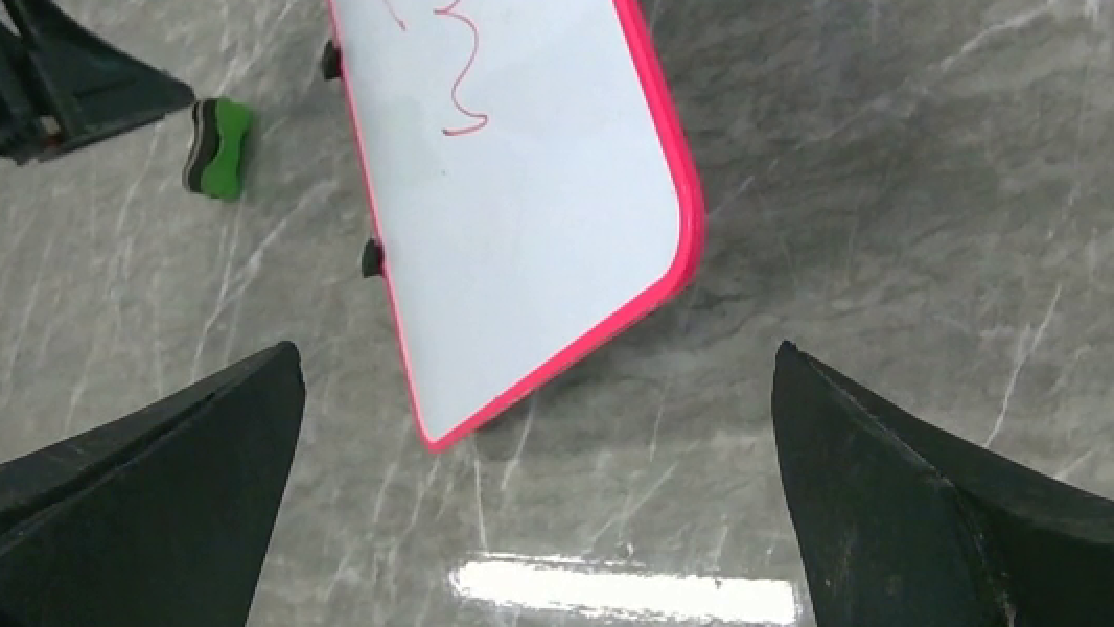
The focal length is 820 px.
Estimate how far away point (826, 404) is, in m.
0.12
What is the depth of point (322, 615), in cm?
52.3
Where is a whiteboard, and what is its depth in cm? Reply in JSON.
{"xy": [538, 205], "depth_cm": 31.4}
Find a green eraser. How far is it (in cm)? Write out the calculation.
Location: (222, 122)
Edge pixels: (211, 196), (224, 98)
Apparent size = sqrt((224 - 211)^2 + (196 - 98)^2) = 99 px
Real size: about 7.2 cm
Distance from the camera = focal length * real size / apparent size = 820 * 7.2 / 99 = 59.6 cm
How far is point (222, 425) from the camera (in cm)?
11.6
